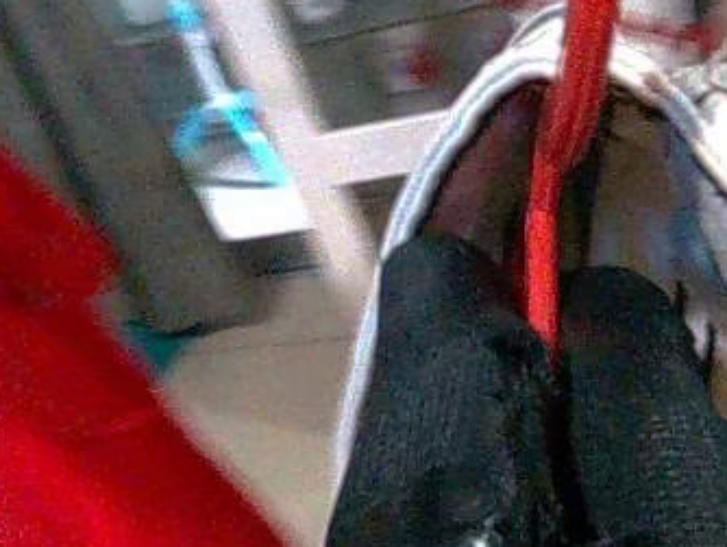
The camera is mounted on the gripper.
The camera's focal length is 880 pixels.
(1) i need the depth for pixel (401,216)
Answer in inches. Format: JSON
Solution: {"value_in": 4.3}
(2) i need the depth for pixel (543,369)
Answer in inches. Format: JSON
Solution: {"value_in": 2.8}
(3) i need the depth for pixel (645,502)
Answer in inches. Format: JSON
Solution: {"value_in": 2.4}
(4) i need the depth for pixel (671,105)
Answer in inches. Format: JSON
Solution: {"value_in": 3.7}
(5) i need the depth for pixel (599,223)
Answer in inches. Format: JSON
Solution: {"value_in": 4.0}
